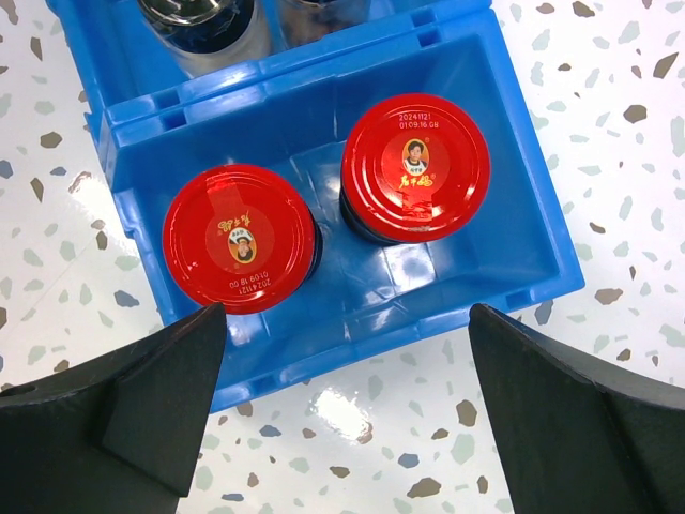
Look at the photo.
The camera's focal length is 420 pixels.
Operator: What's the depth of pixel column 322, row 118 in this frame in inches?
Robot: 10.1
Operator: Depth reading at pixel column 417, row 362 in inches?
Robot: 12.7
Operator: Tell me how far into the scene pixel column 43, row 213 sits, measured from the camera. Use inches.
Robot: 12.3
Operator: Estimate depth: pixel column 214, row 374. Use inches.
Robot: 5.5
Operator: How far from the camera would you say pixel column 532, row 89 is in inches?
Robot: 12.8
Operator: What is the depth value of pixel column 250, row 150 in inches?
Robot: 10.6
